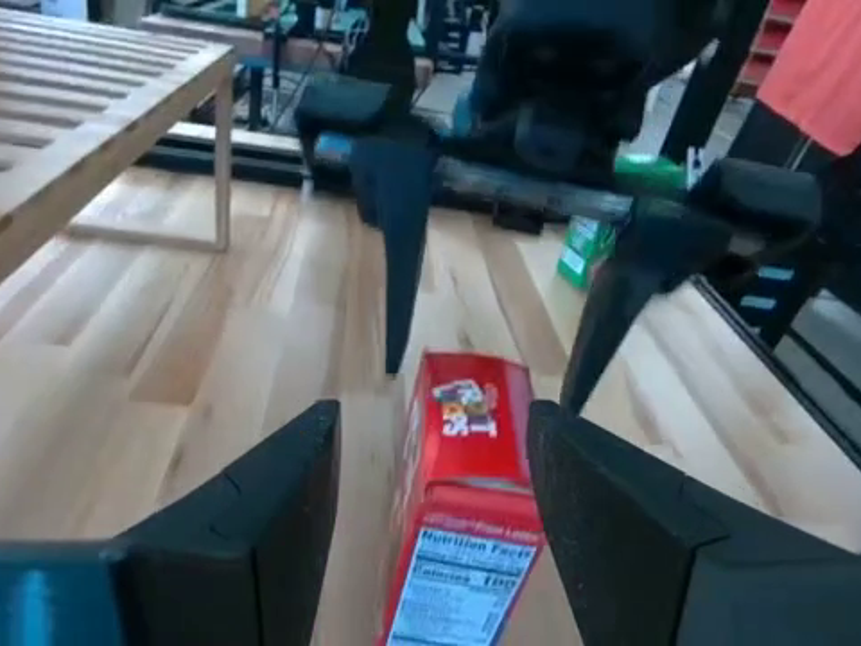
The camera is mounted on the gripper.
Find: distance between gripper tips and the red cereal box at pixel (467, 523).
71 millimetres
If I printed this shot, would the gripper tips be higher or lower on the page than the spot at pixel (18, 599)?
higher
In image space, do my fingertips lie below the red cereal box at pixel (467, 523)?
no
